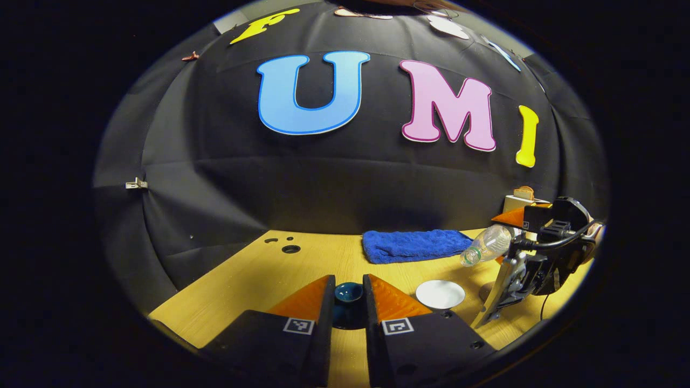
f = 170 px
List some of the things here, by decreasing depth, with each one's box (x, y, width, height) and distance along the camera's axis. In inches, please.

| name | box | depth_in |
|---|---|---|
| blue towel | [362, 230, 111, 34] | 16.5 |
| blue letter U | [257, 51, 113, 84] | 14.8 |
| pink letter M | [399, 60, 97, 91] | 14.2 |

